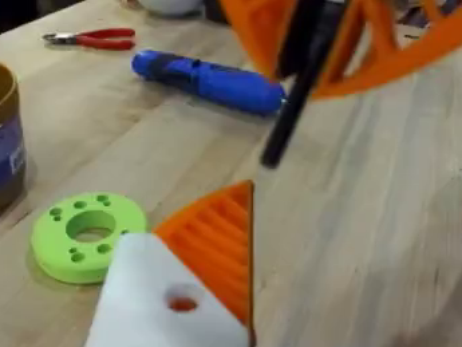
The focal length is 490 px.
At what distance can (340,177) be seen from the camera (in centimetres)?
49.6

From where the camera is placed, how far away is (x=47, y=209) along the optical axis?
1.407ft

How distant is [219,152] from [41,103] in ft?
0.742

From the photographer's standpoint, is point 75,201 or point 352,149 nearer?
point 75,201

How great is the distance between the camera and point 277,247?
0.406m

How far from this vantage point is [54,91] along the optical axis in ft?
1.996

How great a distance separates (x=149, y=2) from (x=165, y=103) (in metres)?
0.313

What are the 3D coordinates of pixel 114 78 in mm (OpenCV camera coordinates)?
(-154, -125, 650)

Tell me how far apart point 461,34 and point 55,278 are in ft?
1.086

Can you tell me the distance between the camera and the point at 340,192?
47.4 centimetres

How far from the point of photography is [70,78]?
64.2cm

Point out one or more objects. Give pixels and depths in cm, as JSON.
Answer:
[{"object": "flat green disc", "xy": [89, 235], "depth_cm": 40.1}, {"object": "thin black rod", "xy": [287, 123], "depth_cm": 12.7}]

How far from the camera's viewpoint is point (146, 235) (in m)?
0.125

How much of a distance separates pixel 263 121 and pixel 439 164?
0.668ft

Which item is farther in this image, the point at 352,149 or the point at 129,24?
the point at 129,24

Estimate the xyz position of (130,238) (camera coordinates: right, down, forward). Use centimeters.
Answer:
(-2.5, 1.7, 12.3)

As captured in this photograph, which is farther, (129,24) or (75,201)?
(129,24)

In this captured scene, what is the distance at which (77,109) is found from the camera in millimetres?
577
